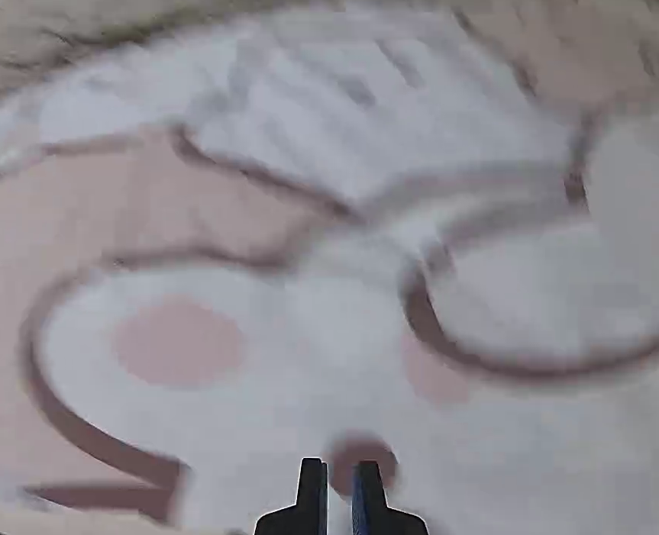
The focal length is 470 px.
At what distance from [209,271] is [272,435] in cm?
8.6

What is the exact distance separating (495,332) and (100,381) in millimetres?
159

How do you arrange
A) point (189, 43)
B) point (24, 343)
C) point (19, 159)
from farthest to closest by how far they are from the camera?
point (189, 43)
point (19, 159)
point (24, 343)

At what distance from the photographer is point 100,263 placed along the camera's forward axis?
0.724ft

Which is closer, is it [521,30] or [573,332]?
[573,332]

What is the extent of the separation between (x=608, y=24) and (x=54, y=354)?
0.571m

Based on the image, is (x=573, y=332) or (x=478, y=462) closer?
(x=478, y=462)

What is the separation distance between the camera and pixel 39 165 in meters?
0.305

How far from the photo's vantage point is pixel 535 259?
187mm

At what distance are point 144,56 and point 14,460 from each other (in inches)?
15.72

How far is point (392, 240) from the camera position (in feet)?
0.664

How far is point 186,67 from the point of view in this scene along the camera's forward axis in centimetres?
36.9

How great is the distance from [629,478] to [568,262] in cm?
9.6

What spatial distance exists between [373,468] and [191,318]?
10.8 cm

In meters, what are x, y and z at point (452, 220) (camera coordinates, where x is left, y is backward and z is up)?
(-0.055, -0.207, 0.022)

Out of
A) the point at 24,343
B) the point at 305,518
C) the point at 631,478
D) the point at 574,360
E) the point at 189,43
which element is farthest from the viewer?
the point at 189,43

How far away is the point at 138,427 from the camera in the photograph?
0.157m

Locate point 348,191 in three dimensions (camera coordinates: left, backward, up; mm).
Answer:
(-9, -228, 37)

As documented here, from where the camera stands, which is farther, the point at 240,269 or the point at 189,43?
the point at 189,43

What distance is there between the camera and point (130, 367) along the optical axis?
176 mm

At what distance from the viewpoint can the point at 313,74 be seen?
32.1 cm

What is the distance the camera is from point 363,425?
0.486ft

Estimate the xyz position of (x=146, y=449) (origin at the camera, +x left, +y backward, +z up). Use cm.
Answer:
(6.7, -15.0, -6.4)
